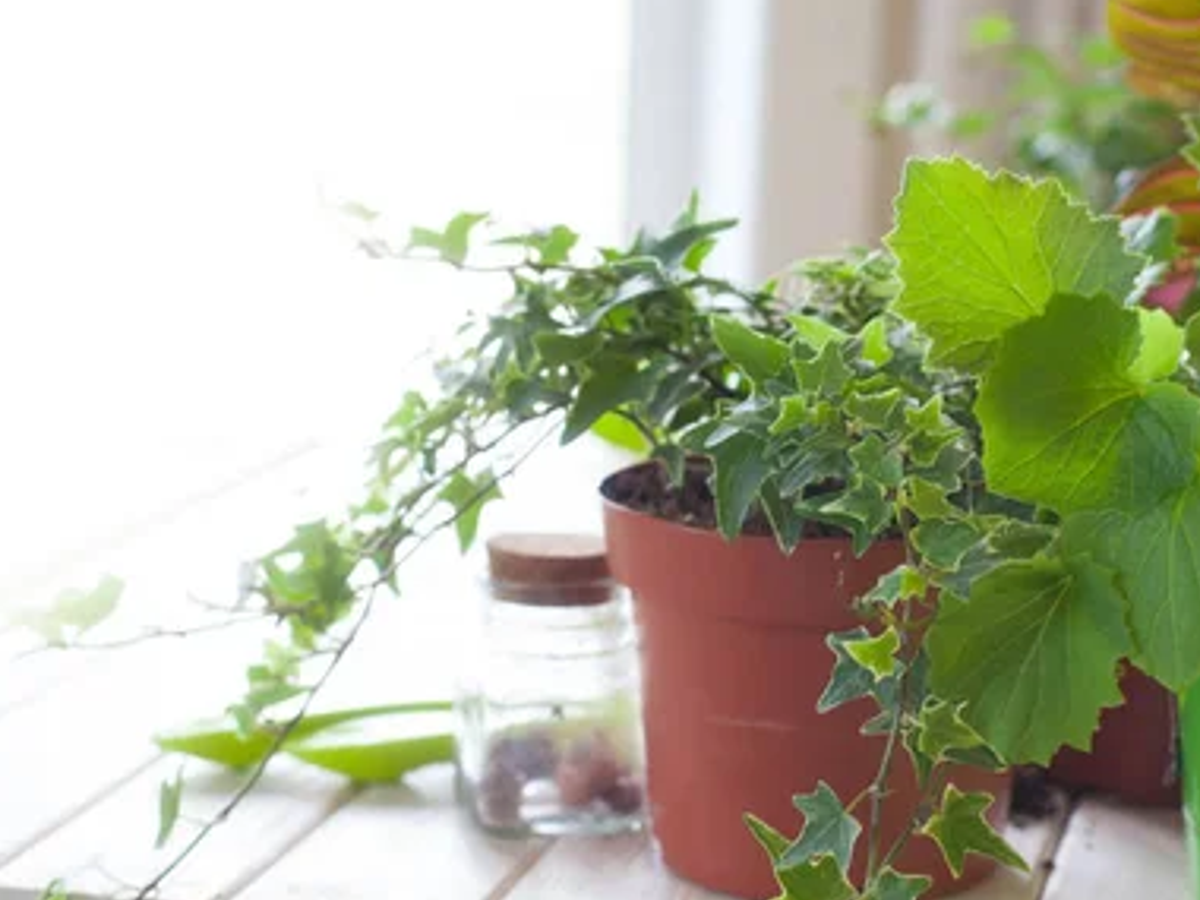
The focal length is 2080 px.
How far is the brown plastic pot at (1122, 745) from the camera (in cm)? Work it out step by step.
Opposite edges: (1127, 665), (1126, 804)
Real size ≈ 4.9 cm
Size in the image = √((1127 − 1126)² + (804 − 665)²) = 139 px
Depth = focal length × real size ÷ size in the image = 2080 × 4.9 ÷ 139 = 73.3 cm
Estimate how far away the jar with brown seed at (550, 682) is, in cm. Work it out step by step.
Opposite edges: (539, 531), (554, 835)
Real size ≈ 10.4 cm
Size in the image = √((554 − 539)² + (835 − 531)²) = 304 px
Depth = focal length × real size ÷ size in the image = 2080 × 10.4 ÷ 304 = 71.2 cm
